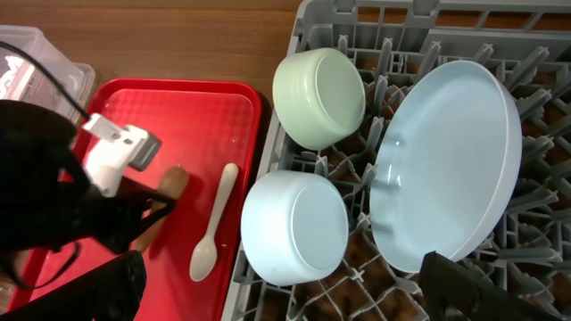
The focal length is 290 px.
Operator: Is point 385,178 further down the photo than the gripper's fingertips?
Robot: no
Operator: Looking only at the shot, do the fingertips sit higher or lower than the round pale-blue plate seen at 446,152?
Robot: lower
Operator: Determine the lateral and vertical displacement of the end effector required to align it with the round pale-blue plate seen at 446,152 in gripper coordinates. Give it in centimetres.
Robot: 15.4 right, 3.5 down
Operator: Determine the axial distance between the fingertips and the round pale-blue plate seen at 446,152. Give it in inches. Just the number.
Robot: 7.1
